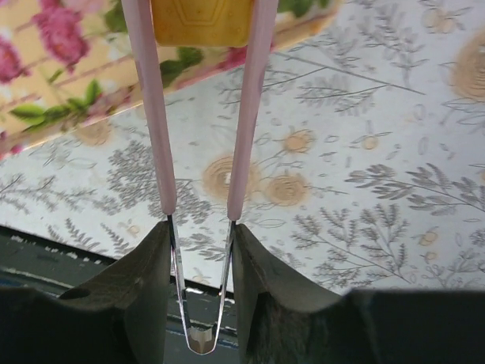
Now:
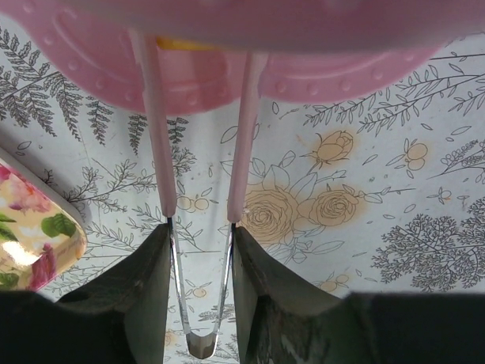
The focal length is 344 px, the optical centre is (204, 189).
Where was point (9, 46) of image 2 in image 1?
out of view
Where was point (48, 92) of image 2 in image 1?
out of view
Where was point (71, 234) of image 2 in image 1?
[300, 15]
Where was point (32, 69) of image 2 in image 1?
out of view
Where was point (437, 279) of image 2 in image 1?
out of view
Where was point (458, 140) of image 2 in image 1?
out of view
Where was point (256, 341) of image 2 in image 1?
on the gripper
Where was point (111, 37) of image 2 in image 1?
out of view
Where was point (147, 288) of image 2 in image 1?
on the gripper
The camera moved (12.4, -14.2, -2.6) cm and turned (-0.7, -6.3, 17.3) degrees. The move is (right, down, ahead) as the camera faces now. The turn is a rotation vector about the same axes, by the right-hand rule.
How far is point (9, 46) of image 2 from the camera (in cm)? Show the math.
Same point in image 1: out of view, so can't triangulate
Depth ~ 15.5 cm
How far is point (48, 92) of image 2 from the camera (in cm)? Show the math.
Same point in image 1: out of view, so can't triangulate
Depth ~ 16.6 cm
